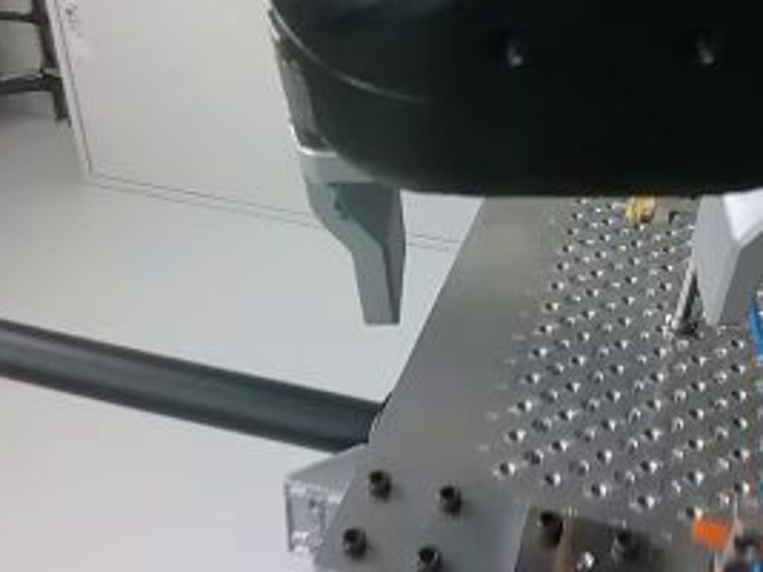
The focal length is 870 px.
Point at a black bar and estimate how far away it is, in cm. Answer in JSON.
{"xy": [115, 373], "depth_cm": 45.2}
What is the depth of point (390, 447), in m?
0.386
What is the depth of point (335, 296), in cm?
161.1
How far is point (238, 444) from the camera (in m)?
1.346
